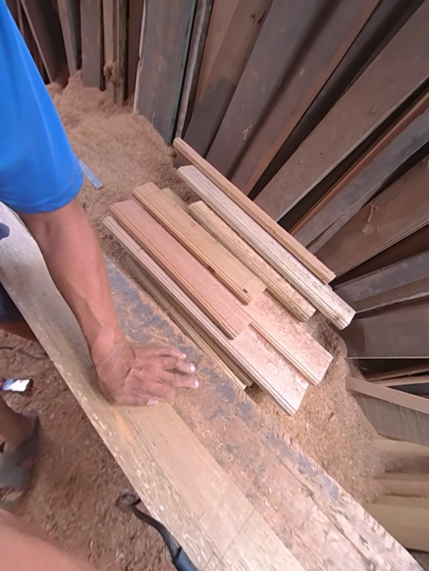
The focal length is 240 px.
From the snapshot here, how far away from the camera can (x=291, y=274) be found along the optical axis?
0.707 m

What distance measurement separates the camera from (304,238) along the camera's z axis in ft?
2.486

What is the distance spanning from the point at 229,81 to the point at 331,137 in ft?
1.311

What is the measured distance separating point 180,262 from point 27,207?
1.337 ft

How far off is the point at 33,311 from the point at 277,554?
55.9 centimetres

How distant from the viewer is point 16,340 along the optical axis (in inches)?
42.22

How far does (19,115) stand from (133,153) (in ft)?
3.304

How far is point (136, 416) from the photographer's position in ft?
1.280

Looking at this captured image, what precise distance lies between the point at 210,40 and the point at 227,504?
1.188 m

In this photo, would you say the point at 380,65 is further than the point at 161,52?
No

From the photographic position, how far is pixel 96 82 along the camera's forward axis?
1262 millimetres

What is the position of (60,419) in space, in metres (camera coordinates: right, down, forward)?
(-0.607, 0.529, 0.949)

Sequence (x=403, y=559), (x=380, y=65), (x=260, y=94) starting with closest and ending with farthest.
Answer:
(x=403, y=559)
(x=380, y=65)
(x=260, y=94)

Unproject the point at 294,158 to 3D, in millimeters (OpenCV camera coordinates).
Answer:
(235, -371, 704)

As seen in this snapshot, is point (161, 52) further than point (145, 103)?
No

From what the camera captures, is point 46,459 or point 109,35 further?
point 109,35

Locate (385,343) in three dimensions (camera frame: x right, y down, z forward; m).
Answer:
(0.453, 0.154, 0.636)

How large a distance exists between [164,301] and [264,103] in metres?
0.663

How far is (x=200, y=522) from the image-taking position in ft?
1.059

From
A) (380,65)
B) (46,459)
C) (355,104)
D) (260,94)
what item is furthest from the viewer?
(46,459)

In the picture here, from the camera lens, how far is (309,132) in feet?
2.156

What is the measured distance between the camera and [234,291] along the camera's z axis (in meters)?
0.683

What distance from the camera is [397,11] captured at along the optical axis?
17.88 inches
